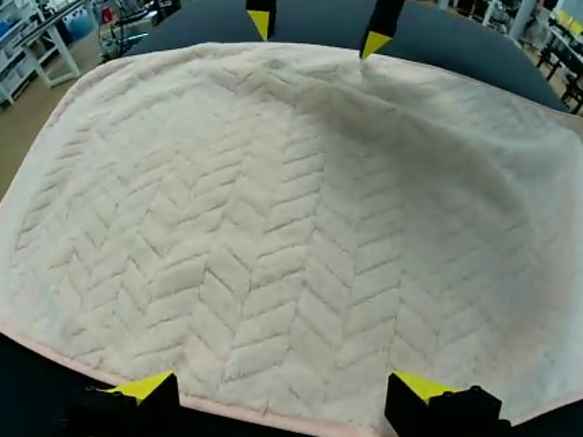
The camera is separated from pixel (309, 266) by 14.7 cm.
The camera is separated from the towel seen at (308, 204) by 16.5 cm.
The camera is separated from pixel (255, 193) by 16.8 cm.
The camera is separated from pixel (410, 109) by 20.9 cm.
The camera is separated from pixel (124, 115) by 21.0 cm.
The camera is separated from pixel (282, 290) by 14.1 cm.
